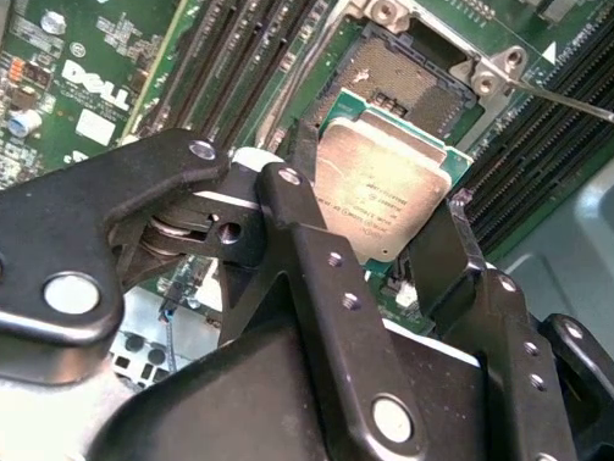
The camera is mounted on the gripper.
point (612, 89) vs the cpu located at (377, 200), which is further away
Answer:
point (612, 89)
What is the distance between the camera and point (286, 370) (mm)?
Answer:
around 68 mm
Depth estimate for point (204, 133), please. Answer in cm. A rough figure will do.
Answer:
around 20 cm
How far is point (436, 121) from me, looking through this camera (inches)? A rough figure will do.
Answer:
around 7 in
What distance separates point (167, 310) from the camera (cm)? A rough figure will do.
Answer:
around 24 cm
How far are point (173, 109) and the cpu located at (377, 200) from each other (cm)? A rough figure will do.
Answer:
around 9 cm
